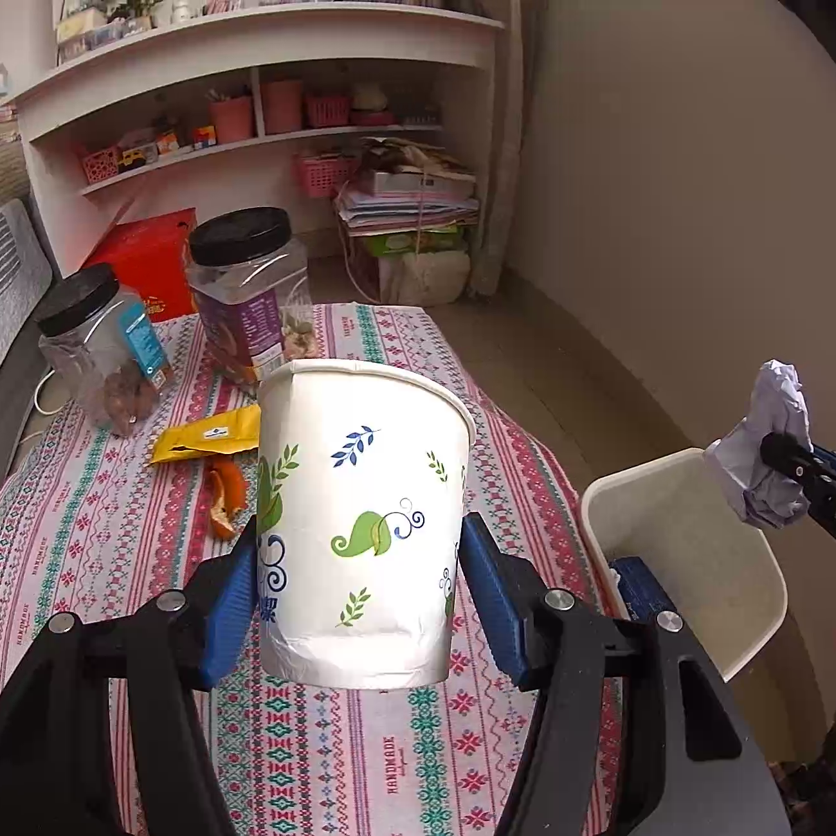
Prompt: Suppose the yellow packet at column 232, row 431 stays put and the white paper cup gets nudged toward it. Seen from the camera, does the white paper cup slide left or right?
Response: left

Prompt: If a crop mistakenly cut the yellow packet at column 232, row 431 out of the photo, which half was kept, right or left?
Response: right

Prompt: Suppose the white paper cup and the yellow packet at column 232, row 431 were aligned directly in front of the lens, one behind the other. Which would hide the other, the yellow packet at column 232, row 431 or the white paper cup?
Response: the white paper cup

